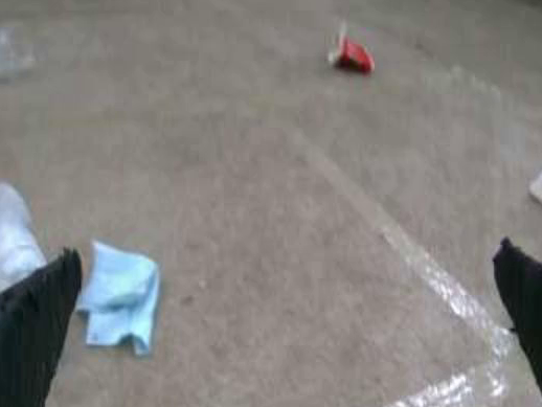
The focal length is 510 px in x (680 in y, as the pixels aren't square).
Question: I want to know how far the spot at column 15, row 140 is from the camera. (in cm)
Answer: around 84.7 cm

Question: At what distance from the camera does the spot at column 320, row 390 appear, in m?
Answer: around 0.507 m

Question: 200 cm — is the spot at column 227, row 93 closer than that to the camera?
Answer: yes

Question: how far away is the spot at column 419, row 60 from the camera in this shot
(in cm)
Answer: around 139.3 cm

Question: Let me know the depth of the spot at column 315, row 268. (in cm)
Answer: around 66.3 cm

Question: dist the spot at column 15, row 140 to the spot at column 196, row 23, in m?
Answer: around 0.721 m

